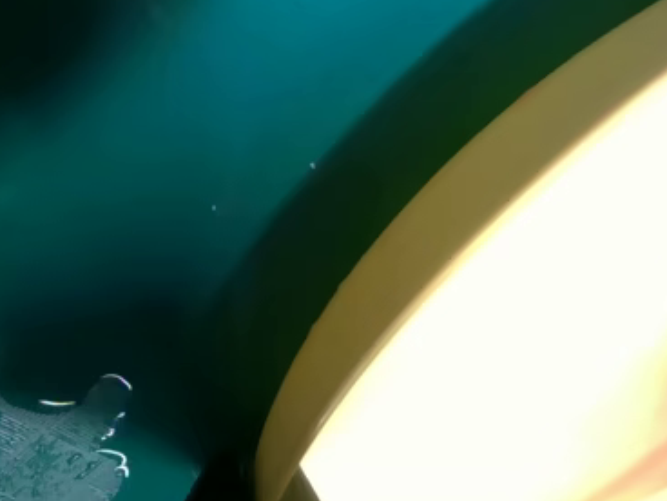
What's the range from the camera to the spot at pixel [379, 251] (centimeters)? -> 7.9 cm
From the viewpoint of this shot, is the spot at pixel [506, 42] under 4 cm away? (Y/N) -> N
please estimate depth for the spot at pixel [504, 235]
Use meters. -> 0.084 m
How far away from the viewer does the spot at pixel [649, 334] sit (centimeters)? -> 11.8 cm
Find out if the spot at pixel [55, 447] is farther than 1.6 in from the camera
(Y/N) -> Y
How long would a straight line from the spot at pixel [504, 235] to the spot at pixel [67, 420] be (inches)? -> 2.6 in
